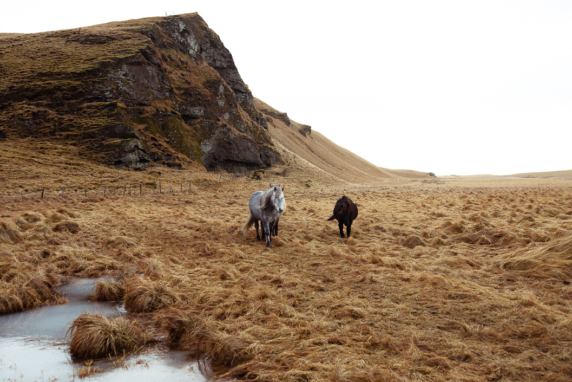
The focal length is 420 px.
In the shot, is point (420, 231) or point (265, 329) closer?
point (265, 329)

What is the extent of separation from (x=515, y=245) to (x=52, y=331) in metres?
11.3

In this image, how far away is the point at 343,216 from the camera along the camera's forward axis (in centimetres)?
1407

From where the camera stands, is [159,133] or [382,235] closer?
[382,235]

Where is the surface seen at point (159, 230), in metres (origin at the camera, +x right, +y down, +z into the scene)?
(-4.57, 1.42, 14.87)

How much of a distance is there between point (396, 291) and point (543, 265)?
3746 millimetres

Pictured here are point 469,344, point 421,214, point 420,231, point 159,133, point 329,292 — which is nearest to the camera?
point 469,344

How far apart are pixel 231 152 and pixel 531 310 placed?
53.5 m

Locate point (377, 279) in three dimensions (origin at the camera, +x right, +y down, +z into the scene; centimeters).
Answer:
(190, 186, 871)

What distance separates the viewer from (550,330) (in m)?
5.91

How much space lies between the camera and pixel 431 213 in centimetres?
1981

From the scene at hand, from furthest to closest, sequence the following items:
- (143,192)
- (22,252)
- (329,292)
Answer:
(143,192) → (22,252) → (329,292)

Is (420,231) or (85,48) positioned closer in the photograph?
(420,231)

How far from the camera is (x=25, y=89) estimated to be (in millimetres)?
49095

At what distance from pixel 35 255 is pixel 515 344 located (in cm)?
1023

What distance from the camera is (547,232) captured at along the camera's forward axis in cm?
1284

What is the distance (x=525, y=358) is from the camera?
200 inches

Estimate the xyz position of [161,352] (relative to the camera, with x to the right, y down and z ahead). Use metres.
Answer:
(-1.70, 2.20, 5.55)

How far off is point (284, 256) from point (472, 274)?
4585 millimetres

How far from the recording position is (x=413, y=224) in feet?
54.1

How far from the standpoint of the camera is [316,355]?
5128mm

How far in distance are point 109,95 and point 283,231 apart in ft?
137

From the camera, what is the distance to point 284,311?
6.79 meters
